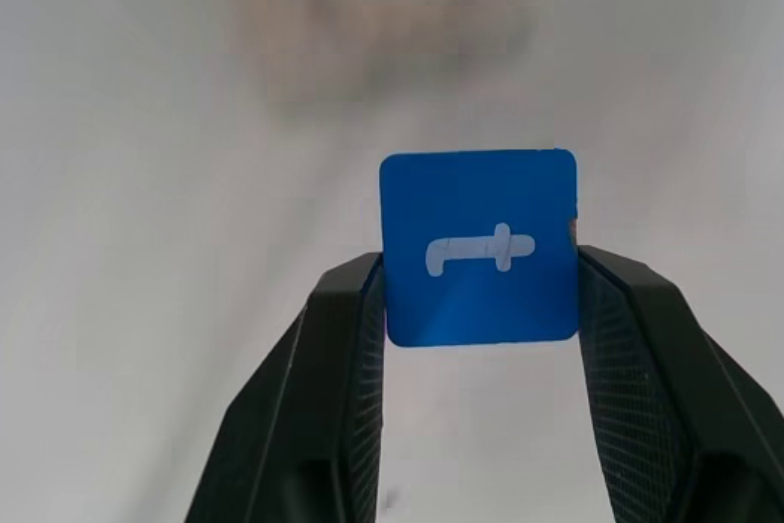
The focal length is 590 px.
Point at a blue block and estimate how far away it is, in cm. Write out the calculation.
Location: (480, 254)
Edge pixels: (383, 251), (574, 245)
Span in pixels = √((574 - 383)² + (251 - 245)²) = 191 px
Physical span ≈ 3.1 cm
Depth = focal length · physical span / span in pixels = 590 · 3.1 / 191 = 9.6 cm
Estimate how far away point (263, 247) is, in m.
0.141
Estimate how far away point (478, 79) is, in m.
0.140
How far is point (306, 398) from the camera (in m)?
0.064
